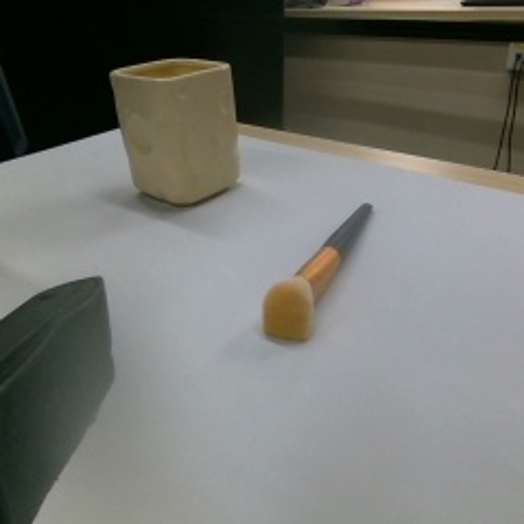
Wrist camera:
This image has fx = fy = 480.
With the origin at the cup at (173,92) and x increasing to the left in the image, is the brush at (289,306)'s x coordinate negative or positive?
negative
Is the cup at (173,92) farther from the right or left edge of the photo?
right
